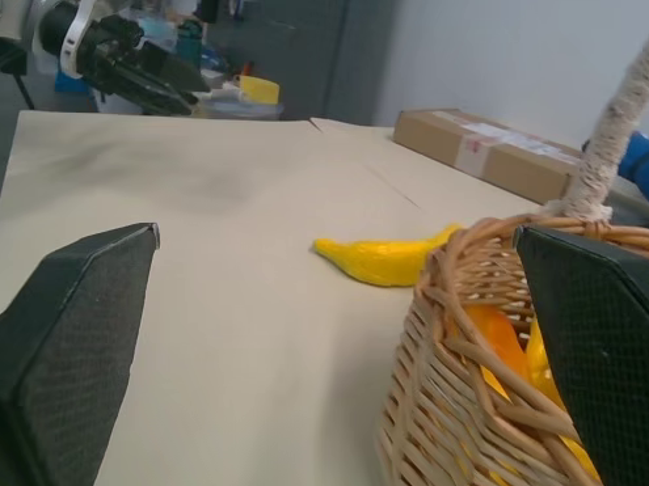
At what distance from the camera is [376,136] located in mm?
810

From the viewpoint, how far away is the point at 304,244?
1.435 feet

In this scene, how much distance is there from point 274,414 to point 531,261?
0.197 metres

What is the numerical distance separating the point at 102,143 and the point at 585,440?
1.831ft

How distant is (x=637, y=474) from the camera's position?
69 millimetres

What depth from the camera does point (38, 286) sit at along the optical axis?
65 millimetres

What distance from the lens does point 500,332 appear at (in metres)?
0.272

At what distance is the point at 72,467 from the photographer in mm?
64

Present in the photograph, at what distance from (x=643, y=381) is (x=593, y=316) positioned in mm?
13

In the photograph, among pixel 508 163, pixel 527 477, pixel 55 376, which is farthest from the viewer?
pixel 508 163

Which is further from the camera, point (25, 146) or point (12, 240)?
point (25, 146)

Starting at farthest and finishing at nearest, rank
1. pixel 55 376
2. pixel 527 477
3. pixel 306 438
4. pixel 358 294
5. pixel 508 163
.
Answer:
1. pixel 508 163
2. pixel 358 294
3. pixel 306 438
4. pixel 527 477
5. pixel 55 376

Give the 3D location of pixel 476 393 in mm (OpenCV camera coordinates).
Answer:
(48, 47, 168)

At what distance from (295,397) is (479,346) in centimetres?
13.1

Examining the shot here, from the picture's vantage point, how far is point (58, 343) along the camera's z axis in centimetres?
6.0

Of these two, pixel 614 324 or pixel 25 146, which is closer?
pixel 614 324

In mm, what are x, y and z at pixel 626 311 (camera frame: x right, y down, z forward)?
(40, 9, 71)

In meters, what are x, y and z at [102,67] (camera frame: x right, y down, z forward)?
(-0.177, -0.140, 0.397)

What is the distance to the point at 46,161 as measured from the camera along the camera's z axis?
1.527 ft

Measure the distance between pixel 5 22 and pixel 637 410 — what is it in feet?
1.513

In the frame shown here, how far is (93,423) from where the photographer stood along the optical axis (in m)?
0.069
